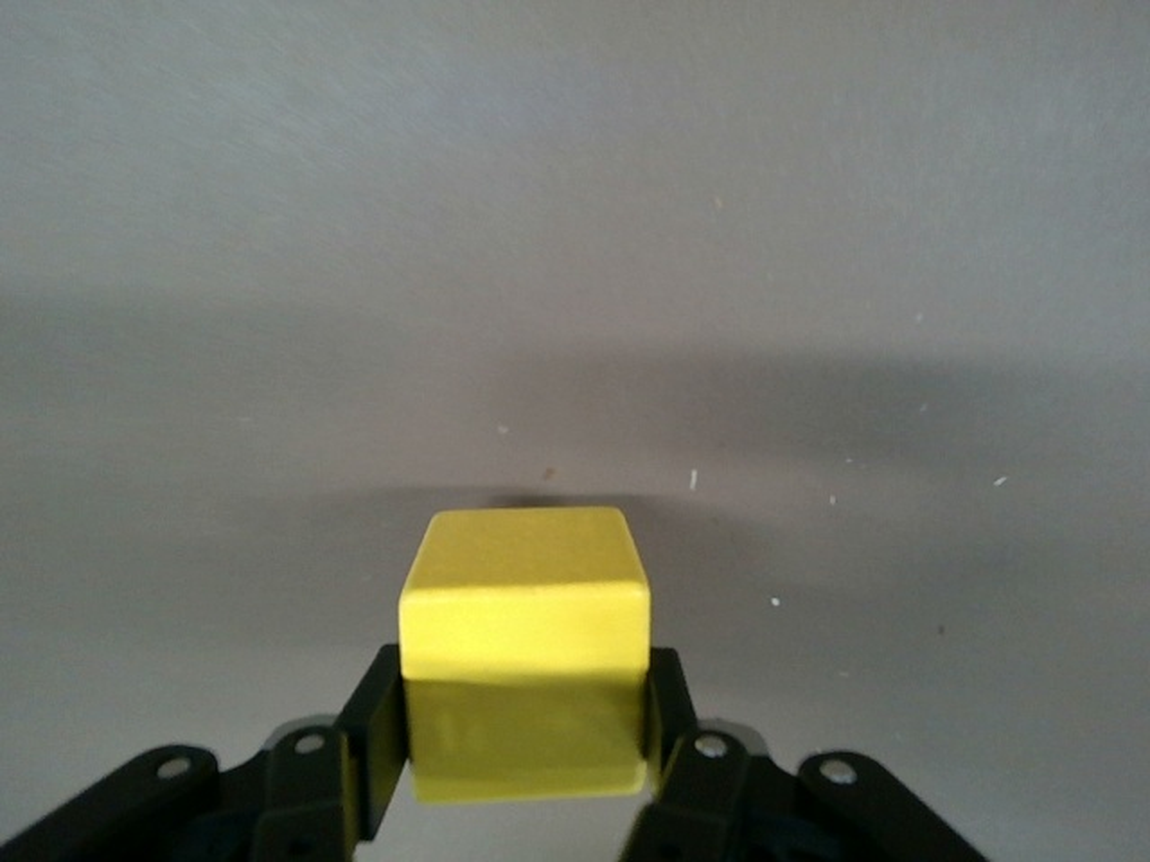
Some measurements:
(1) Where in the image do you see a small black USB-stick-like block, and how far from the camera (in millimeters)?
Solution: I don't see the small black USB-stick-like block anywhere in the frame.
